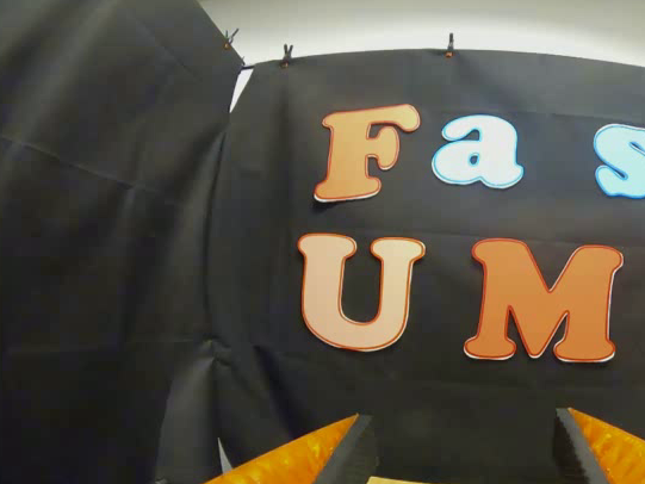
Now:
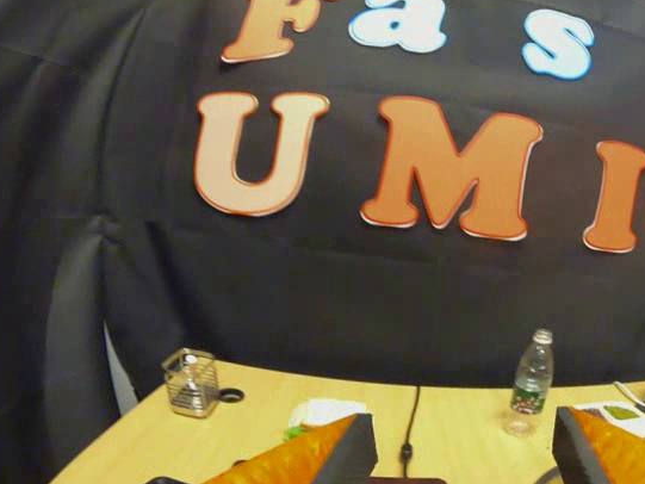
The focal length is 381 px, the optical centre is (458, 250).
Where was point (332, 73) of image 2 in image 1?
[423, 214]
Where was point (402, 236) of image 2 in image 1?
[502, 366]
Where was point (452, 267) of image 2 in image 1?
[549, 388]
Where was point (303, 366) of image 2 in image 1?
[410, 477]
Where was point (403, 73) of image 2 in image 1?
[489, 211]
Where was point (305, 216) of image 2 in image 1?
[411, 348]
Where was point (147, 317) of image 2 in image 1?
[260, 430]
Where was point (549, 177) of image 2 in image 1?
[631, 297]
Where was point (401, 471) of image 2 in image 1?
out of view
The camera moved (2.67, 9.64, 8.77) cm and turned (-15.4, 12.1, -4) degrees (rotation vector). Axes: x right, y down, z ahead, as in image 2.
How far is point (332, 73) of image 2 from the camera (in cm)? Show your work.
Match in image 1: (423, 214)
Lens distortion: too large to triangulate
Depth ≈ 73.2 cm
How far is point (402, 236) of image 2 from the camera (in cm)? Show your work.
Match in image 1: (502, 366)
Lens distortion: too large to triangulate
Depth ≈ 80.5 cm
